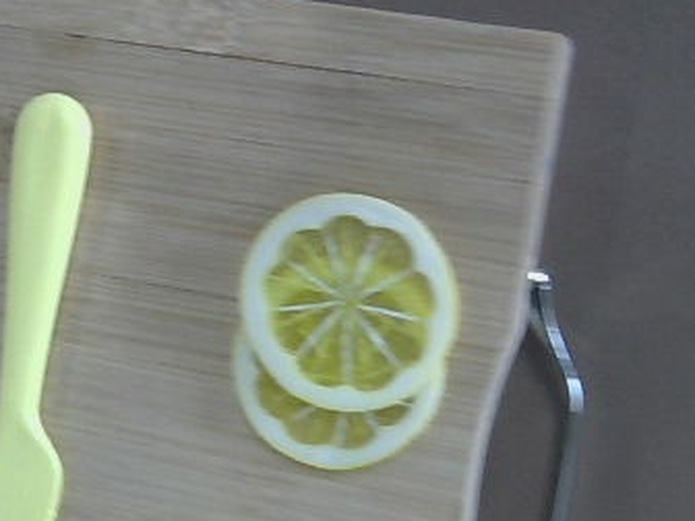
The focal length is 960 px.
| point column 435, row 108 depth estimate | 27cm |
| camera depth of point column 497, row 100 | 26cm |
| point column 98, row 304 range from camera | 28cm |
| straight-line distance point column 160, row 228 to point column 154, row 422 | 6cm |
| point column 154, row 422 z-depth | 27cm |
